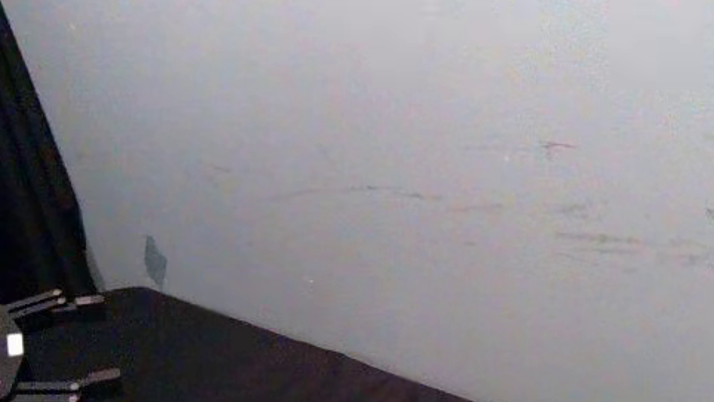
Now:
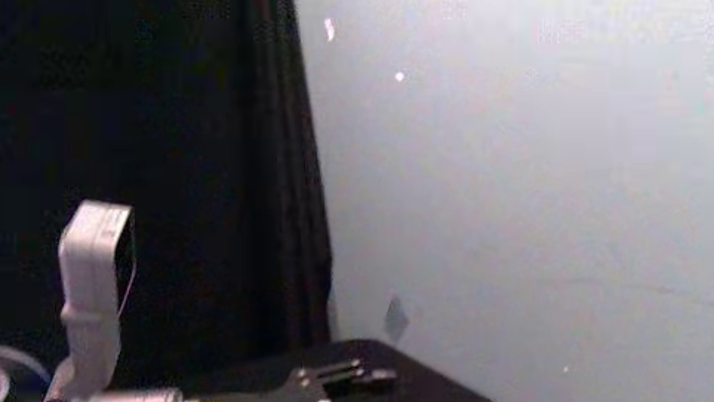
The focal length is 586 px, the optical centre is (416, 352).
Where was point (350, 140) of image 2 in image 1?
[64, 66]
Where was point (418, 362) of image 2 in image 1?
[183, 301]
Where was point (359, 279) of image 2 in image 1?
[109, 223]
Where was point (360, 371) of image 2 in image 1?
[62, 300]
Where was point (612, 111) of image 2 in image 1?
[300, 14]
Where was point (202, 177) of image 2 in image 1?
out of view
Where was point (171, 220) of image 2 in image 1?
out of view
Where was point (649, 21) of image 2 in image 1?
out of view
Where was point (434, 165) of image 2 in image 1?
[154, 87]
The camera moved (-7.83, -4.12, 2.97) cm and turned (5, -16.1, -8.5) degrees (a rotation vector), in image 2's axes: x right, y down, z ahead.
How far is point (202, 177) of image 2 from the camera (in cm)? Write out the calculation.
In image 1: out of view, so can't triangulate
Depth by eye ≈ 89.5 cm
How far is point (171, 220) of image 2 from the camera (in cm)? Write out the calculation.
In image 1: out of view, so can't triangulate
Depth by eye ≈ 88.6 cm
